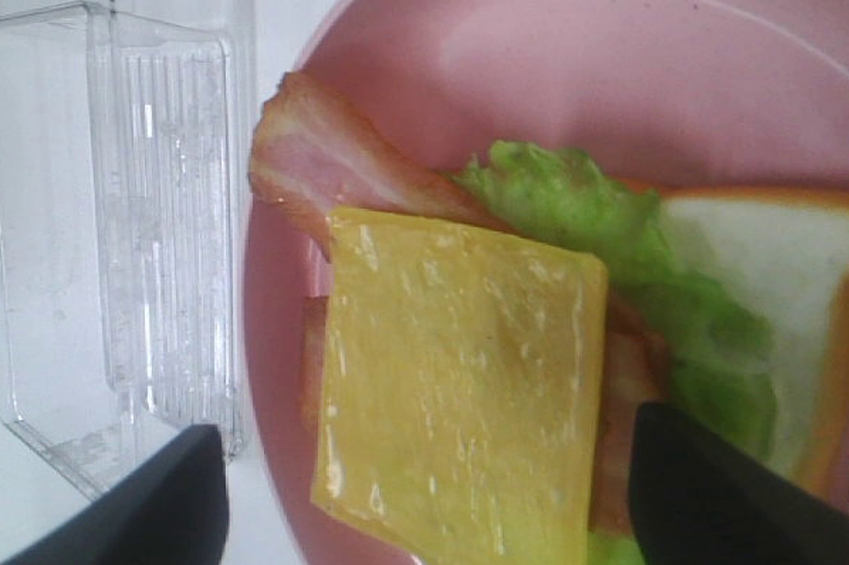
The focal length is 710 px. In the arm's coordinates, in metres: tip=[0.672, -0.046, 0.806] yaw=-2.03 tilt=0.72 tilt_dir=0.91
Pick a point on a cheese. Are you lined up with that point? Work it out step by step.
Cheese: pixel (450, 408)
Going straight down, the gripper lands at: (531, 398)
Gap right in the picture: about -0.021 m
Gap up in the picture: about -0.008 m
Picture right, in the arm's axes = (cos(yaw), sin(yaw)) = (cos(-2.03), sin(-2.03)) = (-0.443, -0.896)
Picture up, in the arm's axes = (-sin(yaw), cos(yaw)) = (0.896, -0.443)
Move = gap right * picture right + gap up * picture up = -0.021 * (-0.443, -0.896) + (-0.008) * (0.896, -0.443) = (0.002, 0.022) m
Target = tip + move = (0.672, -0.046) + (0.002, 0.022) = (0.674, -0.024) m
Length of the move = sqrt(0.002^2 + 0.022^2) = 0.022 m
Lined up (within 0.02 m)? 0.022 >= 0.02, so no
